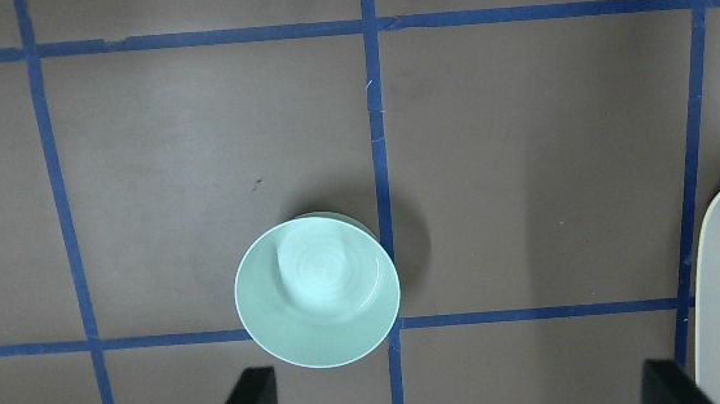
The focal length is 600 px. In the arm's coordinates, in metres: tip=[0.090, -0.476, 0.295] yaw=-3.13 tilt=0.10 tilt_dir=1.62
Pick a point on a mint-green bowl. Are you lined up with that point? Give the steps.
Mint-green bowl: pixel (318, 283)
Going straight down, the gripper lands at: (426, 160)
Gap right in the image ≈ -0.086 m
Gap up in the image ≈ -0.100 m
Image right, in the arm's axes = (cos(yaw), sin(yaw)) = (cos(-3.13), sin(-3.13)) = (-1.000, -0.012)
Image up, in the arm's axes = (-sin(yaw), cos(yaw)) = (0.012, -1.000)
Move = gap right · image right + gap up · image up = -0.086 · (-1.000, -0.012) + (-0.100) · (0.012, -1.000) = (0.085, 0.101) m
Goal = tip + move = (0.090, -0.476) + (0.085, 0.101) = (0.175, -0.375) m
Distance to move = √(0.085² + 0.101²) = 0.132 m
Lined up (within 0.02 m)? 0.132 ≥ 0.02, so no
